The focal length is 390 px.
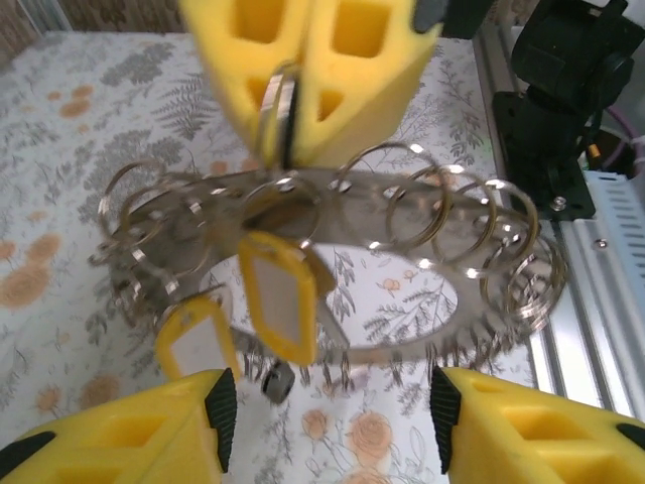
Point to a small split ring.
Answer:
[277,112]

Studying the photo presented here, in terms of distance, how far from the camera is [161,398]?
0.246 ft

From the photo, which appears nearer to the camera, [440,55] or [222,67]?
[222,67]

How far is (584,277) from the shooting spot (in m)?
0.33

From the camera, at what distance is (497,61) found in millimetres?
539

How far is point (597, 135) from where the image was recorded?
43.8 cm

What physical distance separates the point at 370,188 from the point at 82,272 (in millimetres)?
362

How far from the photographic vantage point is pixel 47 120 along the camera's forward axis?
1.658ft

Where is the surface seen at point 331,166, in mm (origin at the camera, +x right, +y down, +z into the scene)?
(1, -18, 91)

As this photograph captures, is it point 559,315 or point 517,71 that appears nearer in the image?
point 559,315

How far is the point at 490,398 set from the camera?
0.239 ft

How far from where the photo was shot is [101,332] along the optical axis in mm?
319

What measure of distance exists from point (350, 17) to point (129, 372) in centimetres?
30.5

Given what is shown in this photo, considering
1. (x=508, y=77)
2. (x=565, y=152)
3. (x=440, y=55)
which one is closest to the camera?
(x=565, y=152)

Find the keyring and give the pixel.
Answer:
[393, 353]

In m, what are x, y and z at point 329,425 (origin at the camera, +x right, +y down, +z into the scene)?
(0.002, 0.125, 0.268)

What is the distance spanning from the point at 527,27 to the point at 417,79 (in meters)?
0.33

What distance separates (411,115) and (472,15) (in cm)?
36.2

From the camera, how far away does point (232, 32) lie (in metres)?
0.08
